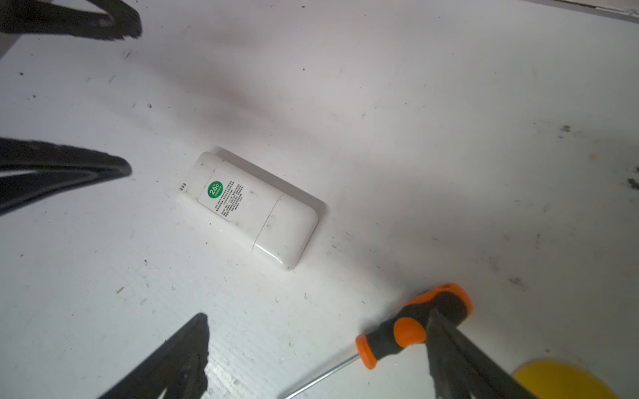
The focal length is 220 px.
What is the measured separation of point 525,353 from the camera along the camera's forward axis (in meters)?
0.148

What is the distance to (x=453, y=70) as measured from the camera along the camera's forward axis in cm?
21.2

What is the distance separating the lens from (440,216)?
17.9 cm

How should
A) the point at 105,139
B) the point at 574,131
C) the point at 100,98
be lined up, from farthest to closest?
the point at 100,98
the point at 105,139
the point at 574,131

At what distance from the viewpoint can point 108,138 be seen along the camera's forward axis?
263 mm

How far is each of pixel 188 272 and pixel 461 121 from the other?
27.2 cm

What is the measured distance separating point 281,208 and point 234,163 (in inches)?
3.04

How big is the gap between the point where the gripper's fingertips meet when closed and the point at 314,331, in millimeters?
91

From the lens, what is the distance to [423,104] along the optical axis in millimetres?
207

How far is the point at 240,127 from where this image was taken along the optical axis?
0.235 m

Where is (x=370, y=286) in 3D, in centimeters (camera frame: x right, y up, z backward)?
(4.0, -6.6, -17.4)

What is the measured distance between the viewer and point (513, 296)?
0.157m

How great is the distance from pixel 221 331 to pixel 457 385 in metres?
0.171

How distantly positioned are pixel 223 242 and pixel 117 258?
11.0 cm

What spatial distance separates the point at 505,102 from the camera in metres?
0.195

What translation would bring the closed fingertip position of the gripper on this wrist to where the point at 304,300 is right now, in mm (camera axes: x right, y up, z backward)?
(-11, -28, -85)

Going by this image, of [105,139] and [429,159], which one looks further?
[105,139]

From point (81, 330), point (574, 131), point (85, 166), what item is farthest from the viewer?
point (81, 330)

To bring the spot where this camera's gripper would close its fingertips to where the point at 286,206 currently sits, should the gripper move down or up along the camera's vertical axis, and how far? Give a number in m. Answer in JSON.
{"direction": "up", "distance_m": 0.042}

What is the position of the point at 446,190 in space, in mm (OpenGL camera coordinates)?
(104, 4, -184)

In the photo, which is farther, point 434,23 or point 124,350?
point 434,23

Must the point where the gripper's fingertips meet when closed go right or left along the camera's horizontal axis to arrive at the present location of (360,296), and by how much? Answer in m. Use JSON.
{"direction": "right", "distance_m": 0.033}

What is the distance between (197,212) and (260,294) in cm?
8.7

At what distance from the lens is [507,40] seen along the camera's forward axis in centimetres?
21.1

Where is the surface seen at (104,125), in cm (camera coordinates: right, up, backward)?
(-25.8, 7.9, -27.0)

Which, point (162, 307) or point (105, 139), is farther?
point (105, 139)

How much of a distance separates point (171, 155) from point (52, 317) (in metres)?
0.179
